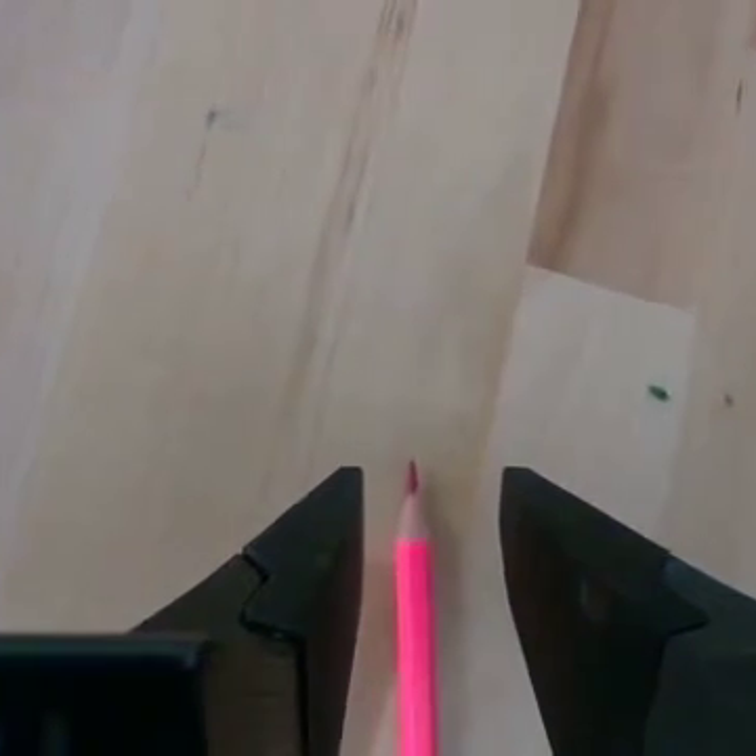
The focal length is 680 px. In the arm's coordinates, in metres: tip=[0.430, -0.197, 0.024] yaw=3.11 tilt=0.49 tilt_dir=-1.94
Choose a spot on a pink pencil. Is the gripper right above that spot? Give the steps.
Pink pencil: at (412, 631)
Where the gripper would land: (402, 493)
Gap right in the image ≈ 0.001 m
Gap up in the image ≈ -0.027 m
Image right, in the arm's axes = (cos(yaw), sin(yaw)) = (cos(3.11), sin(3.11)) = (-1.000, 0.032)
Image up, in the arm's axes = (-sin(yaw), cos(yaw)) = (-0.032, -1.000)
Move = gap right · image right + gap up · image up = 0.001 · (-1.000, 0.032) + (-0.027) · (-0.032, -1.000) = (0.000, 0.027) m
Goal = tip + move = (0.430, -0.197) + (0.000, 0.027) = (0.430, -0.170) m
Distance to move = √(0.000² + 0.027²) = 0.027 m
Lined up (within 0.02 m)? 0.027 ≥ 0.02, so no
